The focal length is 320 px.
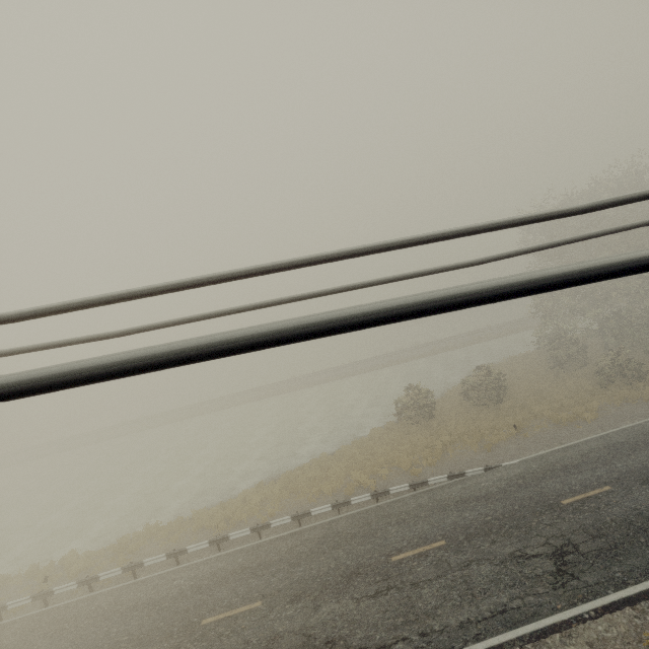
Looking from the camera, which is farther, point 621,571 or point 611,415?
point 611,415

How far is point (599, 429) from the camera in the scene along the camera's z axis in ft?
59.6

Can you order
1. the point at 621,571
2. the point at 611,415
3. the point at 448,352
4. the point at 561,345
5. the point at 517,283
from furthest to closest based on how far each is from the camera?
the point at 448,352
the point at 561,345
the point at 611,415
the point at 621,571
the point at 517,283

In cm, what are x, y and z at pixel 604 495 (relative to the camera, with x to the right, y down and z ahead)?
(1139, 694, 1318)

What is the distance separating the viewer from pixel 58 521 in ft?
80.4

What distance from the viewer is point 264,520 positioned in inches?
682

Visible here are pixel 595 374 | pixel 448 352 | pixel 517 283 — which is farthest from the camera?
pixel 448 352

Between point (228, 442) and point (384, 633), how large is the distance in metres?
25.0

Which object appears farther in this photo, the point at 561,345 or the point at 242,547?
the point at 561,345

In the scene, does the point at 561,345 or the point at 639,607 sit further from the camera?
the point at 561,345

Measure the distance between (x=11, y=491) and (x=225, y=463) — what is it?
26.1m

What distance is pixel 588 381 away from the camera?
24094 millimetres

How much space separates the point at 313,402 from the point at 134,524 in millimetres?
20781

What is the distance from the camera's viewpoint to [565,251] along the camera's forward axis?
1066 inches

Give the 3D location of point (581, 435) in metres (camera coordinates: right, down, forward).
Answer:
(14.27, 6.16, 18.02)

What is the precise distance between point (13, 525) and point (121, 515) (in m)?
10.7

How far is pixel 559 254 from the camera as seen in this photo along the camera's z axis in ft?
87.9

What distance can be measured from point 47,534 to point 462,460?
94.3 ft

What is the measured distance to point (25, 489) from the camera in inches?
1326
